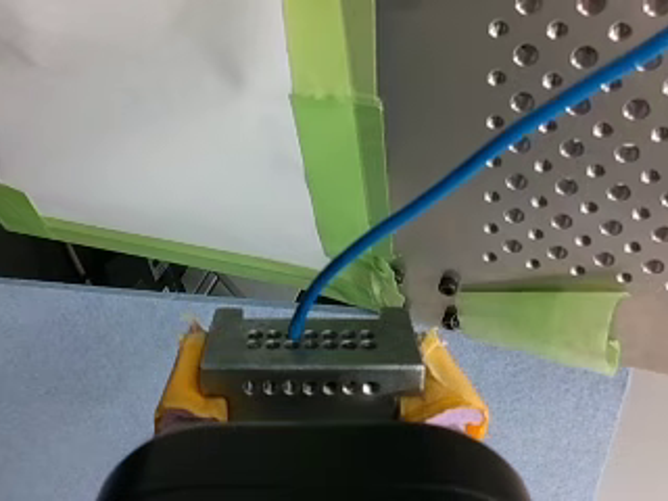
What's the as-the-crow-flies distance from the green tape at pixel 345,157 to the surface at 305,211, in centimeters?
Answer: 5.3
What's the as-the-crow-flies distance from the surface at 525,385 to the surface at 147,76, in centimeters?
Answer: 29.2
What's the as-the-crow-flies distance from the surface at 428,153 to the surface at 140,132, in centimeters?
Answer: 17.0
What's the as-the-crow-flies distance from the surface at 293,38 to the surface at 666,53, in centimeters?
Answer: 14.1
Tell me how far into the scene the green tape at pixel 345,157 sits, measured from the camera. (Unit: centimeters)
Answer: 31.0
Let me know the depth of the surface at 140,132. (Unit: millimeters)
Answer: 358
